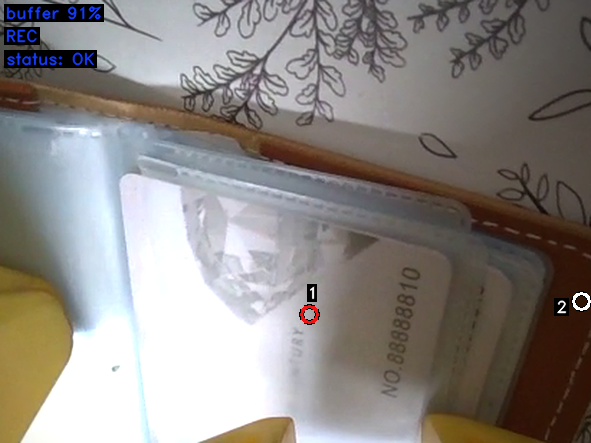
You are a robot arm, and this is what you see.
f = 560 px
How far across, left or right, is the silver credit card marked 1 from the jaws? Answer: That's 0.008 m left.
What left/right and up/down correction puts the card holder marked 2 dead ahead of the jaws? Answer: Shift it 0.030 m right and 0.030 m up.
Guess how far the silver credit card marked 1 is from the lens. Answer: It's 0.088 m away.
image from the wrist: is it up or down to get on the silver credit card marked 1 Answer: Nudge it up.
